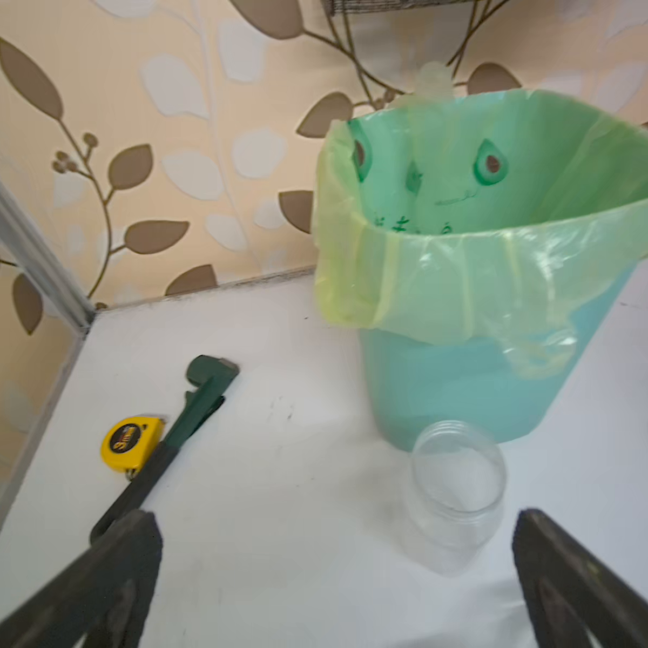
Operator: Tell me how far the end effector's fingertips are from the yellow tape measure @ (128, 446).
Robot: Roughly 38.9 centimeters.
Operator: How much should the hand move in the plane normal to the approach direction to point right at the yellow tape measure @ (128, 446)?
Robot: Left by 23.1 centimeters, down by 20.6 centimeters.
